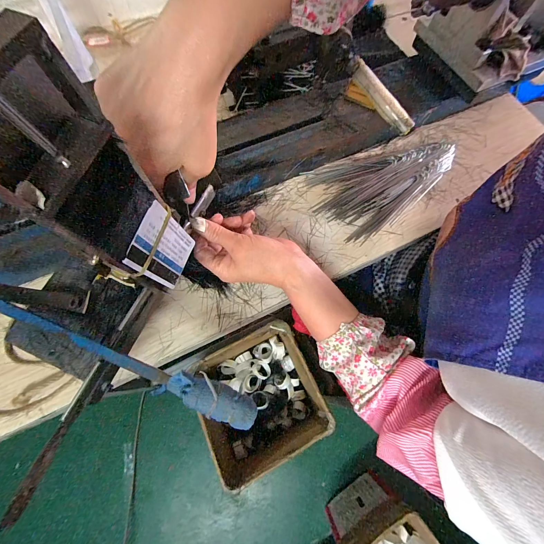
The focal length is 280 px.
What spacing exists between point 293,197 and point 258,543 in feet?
3.205

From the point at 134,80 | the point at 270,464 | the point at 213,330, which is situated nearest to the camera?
the point at 134,80

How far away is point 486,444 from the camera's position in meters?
0.193

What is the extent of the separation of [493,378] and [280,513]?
915 millimetres

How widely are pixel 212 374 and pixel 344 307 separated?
28.23 inches

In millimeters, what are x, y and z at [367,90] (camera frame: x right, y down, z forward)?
(100, -189, 288)

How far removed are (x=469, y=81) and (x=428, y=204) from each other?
0.172 meters

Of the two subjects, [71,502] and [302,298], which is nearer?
[302,298]

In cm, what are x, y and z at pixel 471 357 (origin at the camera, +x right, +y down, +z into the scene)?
(14.6, 6.2, 20.2)

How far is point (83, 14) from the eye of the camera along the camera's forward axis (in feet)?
1.581

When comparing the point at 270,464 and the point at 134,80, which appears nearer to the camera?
the point at 134,80

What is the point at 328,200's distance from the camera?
0.397m

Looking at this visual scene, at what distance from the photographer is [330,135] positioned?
385mm

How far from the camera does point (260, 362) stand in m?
0.884

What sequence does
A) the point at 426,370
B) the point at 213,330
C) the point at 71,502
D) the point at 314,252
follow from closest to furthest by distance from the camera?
the point at 426,370, the point at 213,330, the point at 314,252, the point at 71,502

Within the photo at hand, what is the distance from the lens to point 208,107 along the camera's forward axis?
199mm

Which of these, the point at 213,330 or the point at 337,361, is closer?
the point at 337,361

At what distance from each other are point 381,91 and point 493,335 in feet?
0.830

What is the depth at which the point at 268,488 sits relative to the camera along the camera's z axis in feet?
2.756

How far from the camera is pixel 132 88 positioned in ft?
0.634

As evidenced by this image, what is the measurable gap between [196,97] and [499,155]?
47.6 centimetres

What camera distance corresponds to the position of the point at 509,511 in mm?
170

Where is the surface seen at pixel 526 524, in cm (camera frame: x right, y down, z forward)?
(14.8, 14.7, 16.1)
